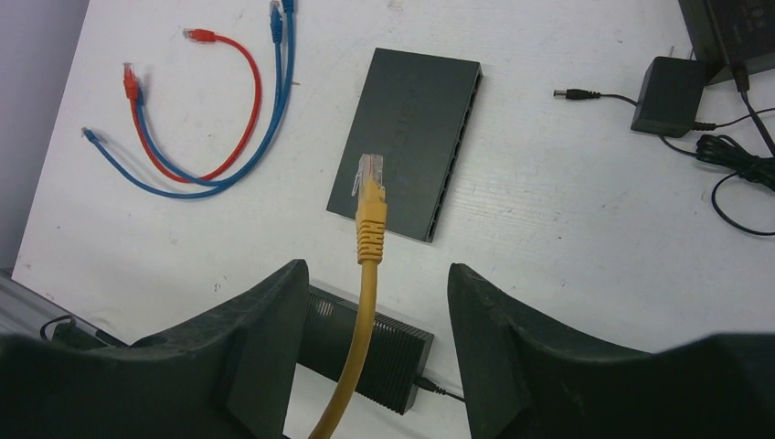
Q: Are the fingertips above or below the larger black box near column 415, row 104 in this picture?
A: below
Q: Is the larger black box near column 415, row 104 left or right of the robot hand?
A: right
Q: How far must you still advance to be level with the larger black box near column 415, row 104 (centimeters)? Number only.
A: 21.9
